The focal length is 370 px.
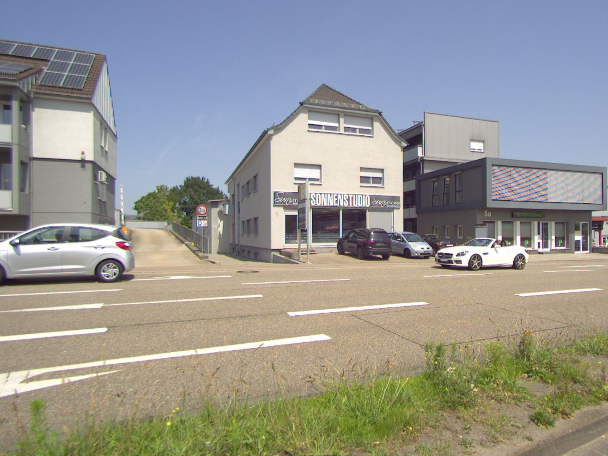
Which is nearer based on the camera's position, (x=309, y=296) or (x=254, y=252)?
(x=309, y=296)

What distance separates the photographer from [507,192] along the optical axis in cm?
2884

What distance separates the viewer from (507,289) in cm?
881

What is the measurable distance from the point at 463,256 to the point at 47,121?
21.9 meters

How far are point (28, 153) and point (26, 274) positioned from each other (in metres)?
14.4

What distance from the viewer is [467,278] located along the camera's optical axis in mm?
10805

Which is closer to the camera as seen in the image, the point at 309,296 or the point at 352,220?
the point at 309,296

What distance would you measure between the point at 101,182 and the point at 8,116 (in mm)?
6152

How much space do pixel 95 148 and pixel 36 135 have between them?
107 inches

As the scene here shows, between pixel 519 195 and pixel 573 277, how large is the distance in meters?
20.3

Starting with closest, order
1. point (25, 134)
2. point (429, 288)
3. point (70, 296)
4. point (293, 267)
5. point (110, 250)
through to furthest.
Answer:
point (70, 296) < point (429, 288) < point (110, 250) < point (293, 267) < point (25, 134)

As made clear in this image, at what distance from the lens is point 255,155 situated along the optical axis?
28.8m

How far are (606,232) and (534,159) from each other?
37.1m

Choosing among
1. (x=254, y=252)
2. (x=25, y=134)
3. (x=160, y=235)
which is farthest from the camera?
(x=160, y=235)

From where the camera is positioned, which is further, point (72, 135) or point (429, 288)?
point (72, 135)

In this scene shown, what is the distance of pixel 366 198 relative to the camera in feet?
86.2

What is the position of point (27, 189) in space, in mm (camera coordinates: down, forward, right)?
(-1908, 20466, -14352)

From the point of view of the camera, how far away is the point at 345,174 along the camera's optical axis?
2588 cm

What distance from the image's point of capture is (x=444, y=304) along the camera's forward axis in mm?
7202

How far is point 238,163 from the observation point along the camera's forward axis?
35.9m

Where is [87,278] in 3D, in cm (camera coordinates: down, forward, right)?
(125, 997, -554)

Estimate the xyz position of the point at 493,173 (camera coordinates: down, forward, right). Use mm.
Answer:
(-4066, 28273, 14798)

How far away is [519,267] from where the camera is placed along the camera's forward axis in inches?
572
